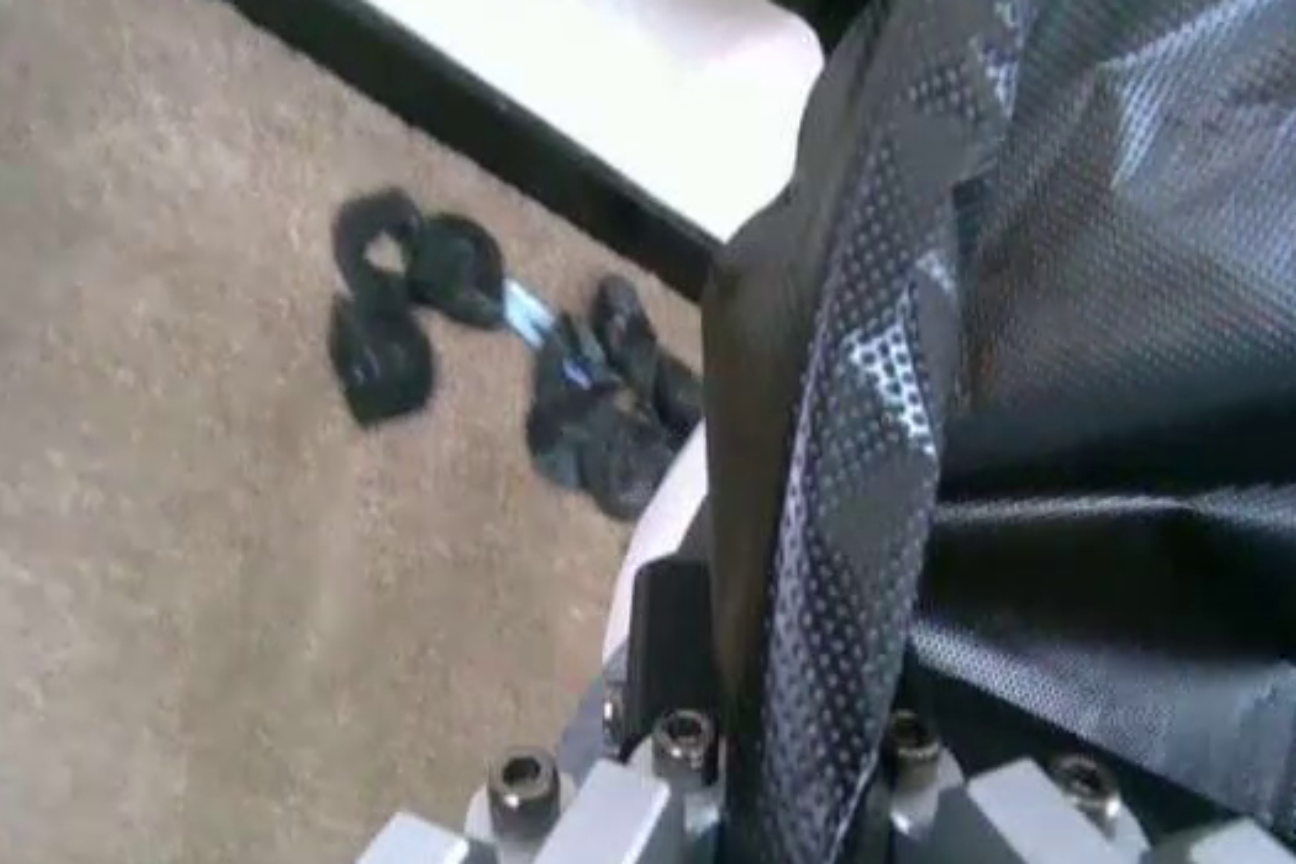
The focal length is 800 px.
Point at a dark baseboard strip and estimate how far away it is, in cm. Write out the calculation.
Position in the image: (492, 122)
Edges: (412, 125), (452, 62)
Apparent span = √((452 - 412)² + (125 - 62)²) = 75 px
Physical span ≈ 4.5 cm
Distance from the camera = focal length × physical span / apparent span = 800 × 4.5 / 75 = 48.0 cm
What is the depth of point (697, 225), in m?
0.583
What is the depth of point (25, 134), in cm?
39.5
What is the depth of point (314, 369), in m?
0.457
